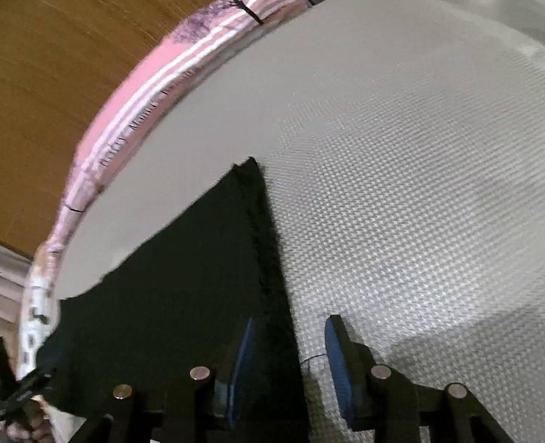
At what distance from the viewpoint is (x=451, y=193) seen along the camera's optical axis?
111 millimetres

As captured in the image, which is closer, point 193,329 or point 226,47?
point 193,329

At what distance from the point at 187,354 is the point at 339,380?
13.3cm

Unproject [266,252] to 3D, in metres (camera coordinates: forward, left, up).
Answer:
(0.162, 0.004, -0.019)

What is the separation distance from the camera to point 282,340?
13.1 cm

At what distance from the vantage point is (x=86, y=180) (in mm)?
467

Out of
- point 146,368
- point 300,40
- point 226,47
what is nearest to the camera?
point 146,368

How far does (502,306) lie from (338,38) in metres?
0.283

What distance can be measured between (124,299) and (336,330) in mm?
257

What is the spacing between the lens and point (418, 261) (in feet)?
0.360

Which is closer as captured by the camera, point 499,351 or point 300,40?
point 499,351

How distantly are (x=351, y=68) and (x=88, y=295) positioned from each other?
0.475 metres

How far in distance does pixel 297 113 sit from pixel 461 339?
0.641 ft

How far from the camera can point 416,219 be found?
0.118 meters

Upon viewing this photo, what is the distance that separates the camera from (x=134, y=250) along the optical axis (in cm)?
28.4

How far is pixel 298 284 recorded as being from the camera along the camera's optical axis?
143 millimetres

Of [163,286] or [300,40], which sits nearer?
[163,286]

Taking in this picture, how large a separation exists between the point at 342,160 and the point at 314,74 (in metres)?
0.119

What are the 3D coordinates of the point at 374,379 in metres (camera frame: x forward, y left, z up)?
(0.067, -0.032, -0.049)

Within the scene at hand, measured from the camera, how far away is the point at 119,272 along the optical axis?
292mm

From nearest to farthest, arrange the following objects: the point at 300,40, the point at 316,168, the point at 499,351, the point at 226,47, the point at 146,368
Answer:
the point at 499,351 < the point at 316,168 < the point at 146,368 < the point at 300,40 < the point at 226,47

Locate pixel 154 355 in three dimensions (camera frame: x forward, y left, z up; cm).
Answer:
(19.2, 10.5, -11.2)

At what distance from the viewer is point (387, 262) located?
0.119 metres
